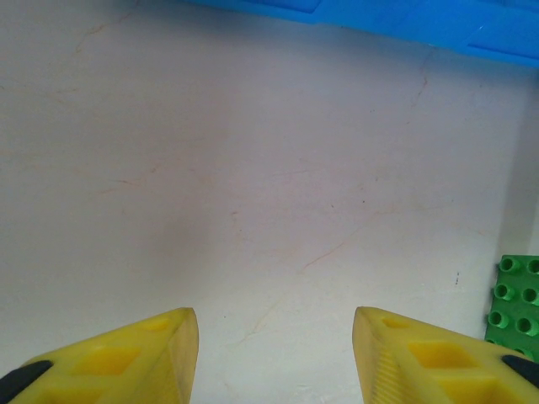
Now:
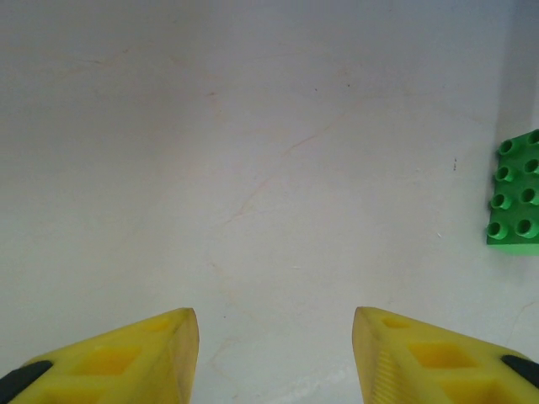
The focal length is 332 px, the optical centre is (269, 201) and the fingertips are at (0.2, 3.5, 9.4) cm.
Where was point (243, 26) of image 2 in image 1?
[267, 143]
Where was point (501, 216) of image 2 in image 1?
[497, 335]
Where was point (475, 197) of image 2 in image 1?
[473, 310]
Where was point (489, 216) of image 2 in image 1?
[485, 330]
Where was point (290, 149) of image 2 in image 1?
[305, 266]
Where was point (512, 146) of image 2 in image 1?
[512, 265]
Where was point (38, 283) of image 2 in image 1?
out of view
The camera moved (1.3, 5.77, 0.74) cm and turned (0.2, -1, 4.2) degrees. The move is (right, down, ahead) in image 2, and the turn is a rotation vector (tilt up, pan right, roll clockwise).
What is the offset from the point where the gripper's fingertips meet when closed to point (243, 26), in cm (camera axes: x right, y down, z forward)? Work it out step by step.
Same point in image 1: (267, 143)
Lens distortion: small
Without the rotation = (267, 143) rotated by (-0.2, 1, -4.2) degrees = (269, 144)
Parallax in y = 144 - 26 = 118 px
Pixels from centre = 144 - 201 = -57 px
Depth = (focal length · move down - pixels from centre · move ahead) / parallax = (332 · 5.77 - (-57) · 0.74) / 118 = (1915.64 - (-42.18)) / 118 = 1957.82 / 118 = 16.6 cm
Right of the camera = (x - centre x) · depth / focal length = (243 - 269) · 16.6 / 332 = -1.3 cm
Down from the camera = (y - centre y) · depth / focal length = (26 - 201) · 16.6 / 332 = -8.8 cm
Offset = (right, down, depth) - fingertips = (-1.3, -8.8, 16.6) - (0.2, 3.5, 9.4) = (-1.5, -12.3, 7.2) cm
Is that point where the fingertips would close? no
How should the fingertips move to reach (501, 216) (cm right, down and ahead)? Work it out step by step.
Same point in image 1: (497, 335)
Lens distortion: small
Without the rotation = (497, 335) rotated by (-0.2, 1, -4.2) degrees = (515, 321)
Parallax in y = 321 - 216 = 105 px
Pixels from centre = 321 - 201 = 120 px
Depth = (focal length · move down - pixels from centre · move ahead) / parallax = (332 · 5.77 - 120 · 0.74) / 105 = (1915.64 - 88.8) / 105 = 1826.84 / 105 = 17.4 cm
Right of the camera = (x - centre x) · depth / focal length = (501 - 269) · 17.4 / 332 = 12.2 cm
Down from the camera = (y - centre y) · depth / focal length = (216 - 201) · 17.4 / 332 = 0.8 cm
Offset = (right, down, depth) - fingertips = (12.2, 0.8, 17.4) - (0.2, 3.5, 9.4) = (12.0, -2.7, 8.0) cm
Is that point where the fingertips would close? no
